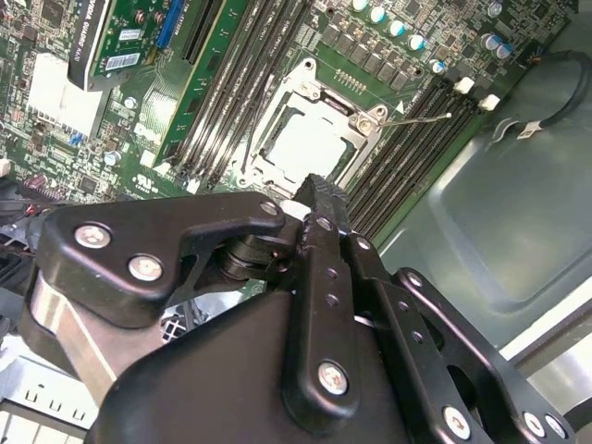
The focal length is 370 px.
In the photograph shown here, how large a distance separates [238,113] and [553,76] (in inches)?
7.42

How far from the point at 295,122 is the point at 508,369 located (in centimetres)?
18.9

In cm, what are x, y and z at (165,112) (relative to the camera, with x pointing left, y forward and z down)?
(8.9, 25.3, -7.5)

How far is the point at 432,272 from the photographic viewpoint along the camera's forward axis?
0.725 ft

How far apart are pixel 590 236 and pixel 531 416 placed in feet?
0.318

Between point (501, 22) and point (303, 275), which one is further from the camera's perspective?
point (501, 22)

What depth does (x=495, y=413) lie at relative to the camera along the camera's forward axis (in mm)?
83

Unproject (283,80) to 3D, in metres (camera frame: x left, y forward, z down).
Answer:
(0.007, 0.234, -0.089)

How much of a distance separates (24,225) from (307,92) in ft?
0.809

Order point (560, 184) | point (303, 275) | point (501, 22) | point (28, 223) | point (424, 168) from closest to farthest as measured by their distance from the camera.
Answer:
1. point (303, 275)
2. point (560, 184)
3. point (501, 22)
4. point (424, 168)
5. point (28, 223)

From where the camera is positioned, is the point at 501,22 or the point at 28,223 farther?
the point at 28,223

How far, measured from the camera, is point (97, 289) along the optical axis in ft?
0.210

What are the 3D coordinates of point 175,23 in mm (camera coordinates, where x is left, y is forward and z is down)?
(74, 226, -122)

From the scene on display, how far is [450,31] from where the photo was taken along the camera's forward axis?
21.9 centimetres

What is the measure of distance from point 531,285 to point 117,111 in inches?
10.51

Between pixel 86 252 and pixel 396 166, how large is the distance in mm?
226

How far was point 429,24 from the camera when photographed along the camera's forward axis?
21.7 cm

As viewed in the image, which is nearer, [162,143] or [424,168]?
[162,143]

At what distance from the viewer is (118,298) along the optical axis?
0.210 ft

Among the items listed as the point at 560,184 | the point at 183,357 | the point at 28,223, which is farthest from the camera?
the point at 28,223

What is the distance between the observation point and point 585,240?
144mm

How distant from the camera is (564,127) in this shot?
0.600 ft

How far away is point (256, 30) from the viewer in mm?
223
